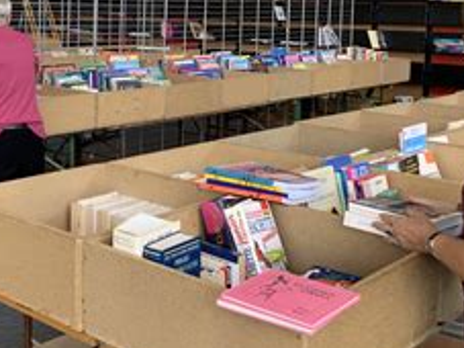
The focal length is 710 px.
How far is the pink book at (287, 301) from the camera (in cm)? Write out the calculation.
Opposite edges: (216, 303), (359, 295)
True size: about 23.4 cm
Size in the image = sqrt((359 - 216)^2 + (303 - 295)^2) = 143 px
Distance = focal length * true size / size in the image = 710 * 23.4 / 143 = 116.2 cm
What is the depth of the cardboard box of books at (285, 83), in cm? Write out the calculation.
Opposite edges: (266, 81), (310, 81)
True size: about 32.5 cm
Size in the image = 310 - 266 = 44 px
Distance = focal length * true size / size in the image = 710 * 32.5 / 44 = 524.4 cm
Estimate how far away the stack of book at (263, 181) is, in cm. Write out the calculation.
Opposite edges: (203, 169), (324, 194)
True size: about 31.9 cm
Size in the image = sqrt((324 - 203)^2 + (194 - 169)^2) = 124 px
Distance = focal length * true size / size in the image = 710 * 31.9 / 124 = 182.7 cm
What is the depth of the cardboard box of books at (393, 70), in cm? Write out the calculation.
Opposite edges: (378, 64), (411, 64)
True size: about 30.8 cm
Size in the image = 411 - 378 = 33 px
Distance = focal length * true size / size in the image = 710 * 30.8 / 33 = 662.7 cm
